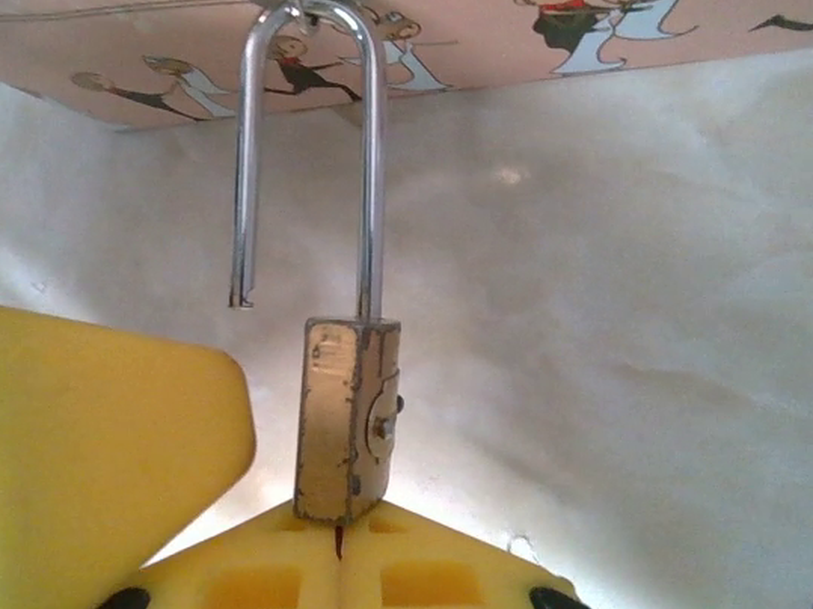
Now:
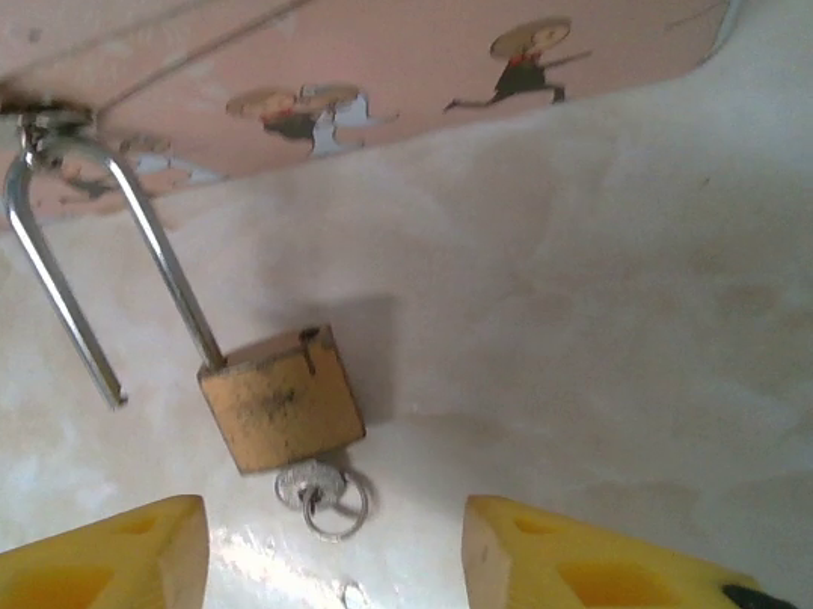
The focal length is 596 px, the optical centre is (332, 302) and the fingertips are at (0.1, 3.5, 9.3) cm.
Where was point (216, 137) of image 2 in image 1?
[472, 30]
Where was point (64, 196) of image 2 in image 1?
[269, 83]
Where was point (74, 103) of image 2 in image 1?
out of view
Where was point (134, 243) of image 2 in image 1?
[327, 145]
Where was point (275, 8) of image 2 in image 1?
out of view
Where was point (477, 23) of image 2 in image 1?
out of view
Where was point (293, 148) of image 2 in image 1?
[542, 60]
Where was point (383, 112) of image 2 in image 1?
[680, 21]
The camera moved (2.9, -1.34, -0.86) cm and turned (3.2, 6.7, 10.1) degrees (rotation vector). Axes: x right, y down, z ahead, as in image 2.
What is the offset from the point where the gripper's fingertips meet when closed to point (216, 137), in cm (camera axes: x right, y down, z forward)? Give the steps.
Same point in image 1: (472, 30)
Lens distortion: small
With the camera's turn undone = (472, 30) rotated by (-3.2, -6.7, -10.1) degrees = (353, 60)
Shift in x = 353 − 216 = 137 px
Pixels from centre = 353 − 332 = 21 px
Depth = (focal length × move right − pixels from centre × move ahead) ÷ shift = (596 × 2.9 − 21 × (-0.86)) ÷ 137 = (1728.4 − (-18.06)) ÷ 137 = 1746.46 ÷ 137 = 12.7 cm
Right of the camera = (x − centre x) × depth ÷ focal length = (216 − 332) × 12.7 ÷ 596 = -2.5 cm
Down from the camera = (y − centre y) × depth ÷ focal length = (137 − 302) × 12.7 ÷ 596 = -3.5 cm
From the fingertips = (right, down, depth) − fingertips = (-2.5, -3.5, 12.7) − (0.1, 3.5, 9.3) = (-2.6, -7.0, 3.4) cm
Between the fingers? no
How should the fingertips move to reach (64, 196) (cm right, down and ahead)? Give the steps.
Same point in image 1: (269, 83)
Lens distortion: small
With the camera's turn undone = (269, 83) rotated by (-3.2, -6.7, -10.1) degrees = (164, 136)
Shift in x = 164 − 64 = 100 px
Pixels from centre = 164 − 332 = -168 px
Depth = (focal length × move right − pixels from centre × move ahead) ÷ shift = (596 × 2.9 − (-168) × (-0.86)) ÷ 100 = (1728.4 − 144.48) ÷ 100 = 1583.92 ÷ 100 = 15.8 cm
Right of the camera = (x − centre x) × depth ÷ focal length = (64 − 332) × 15.8 ÷ 596 = -7.1 cm
Down from the camera = (y − centre y) × depth ÷ focal length = (196 − 302) × 15.8 ÷ 596 = -2.8 cm
From the fingertips = (right, down, depth) − fingertips = (-7.1, -2.8, 15.8) − (0.1, 3.5, 9.3) = (-7.2, -6.3, 6.5) cm
Between the fingers? no
